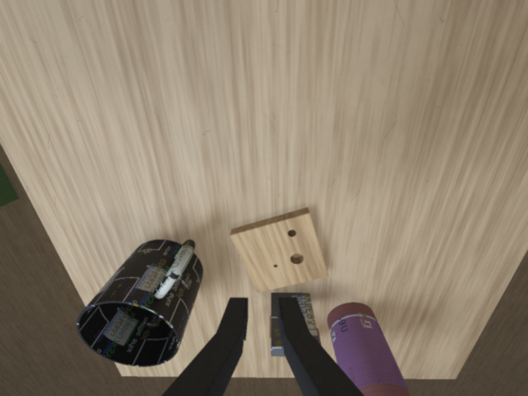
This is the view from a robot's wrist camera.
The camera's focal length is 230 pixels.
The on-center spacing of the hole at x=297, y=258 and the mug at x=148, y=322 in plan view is 14.5 centimetres.
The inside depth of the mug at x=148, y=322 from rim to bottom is 7.5 centimetres.
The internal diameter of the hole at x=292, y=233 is 0.8 centimetres.
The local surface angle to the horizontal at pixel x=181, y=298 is 90°.
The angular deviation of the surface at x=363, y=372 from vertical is 0°.
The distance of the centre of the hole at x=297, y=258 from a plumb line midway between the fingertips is 5.9 centimetres.
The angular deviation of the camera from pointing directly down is 25°.
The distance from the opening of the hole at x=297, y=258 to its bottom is 1.1 centimetres.
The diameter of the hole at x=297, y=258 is 1.4 centimetres.
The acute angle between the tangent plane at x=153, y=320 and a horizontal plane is 89°.
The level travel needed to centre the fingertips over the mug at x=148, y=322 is 13.5 centimetres.
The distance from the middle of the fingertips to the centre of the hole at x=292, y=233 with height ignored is 3.1 centimetres.
